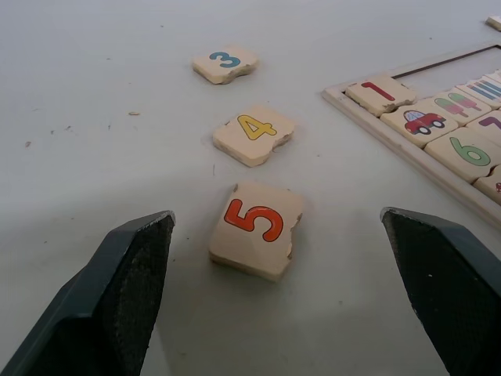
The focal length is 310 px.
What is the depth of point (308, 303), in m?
0.098
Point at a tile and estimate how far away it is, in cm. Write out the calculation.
Location: (251, 240)
Edges: (221, 216), (291, 239)
Size in pixels = sqrt((291 - 221)**2 + (239 - 216)**2) = 74 px
Actual size ~ 2.6 cm
Distance from the camera = focal length * actual size / size in pixels = 310 * 2.6 / 74 = 10.9 cm
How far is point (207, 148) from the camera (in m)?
0.143
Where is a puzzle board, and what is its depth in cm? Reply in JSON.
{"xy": [408, 74], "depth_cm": 21.2}
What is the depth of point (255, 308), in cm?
9.6
